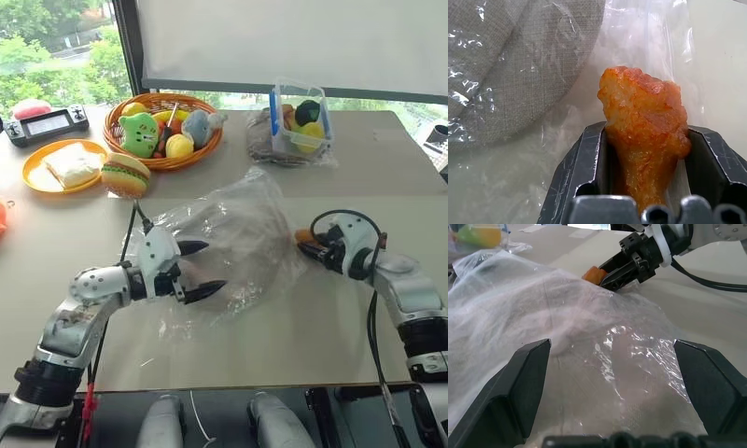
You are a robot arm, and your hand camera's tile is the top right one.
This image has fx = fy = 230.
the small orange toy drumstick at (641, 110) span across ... 1.1 inches
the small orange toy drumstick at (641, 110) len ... 1.9 inches
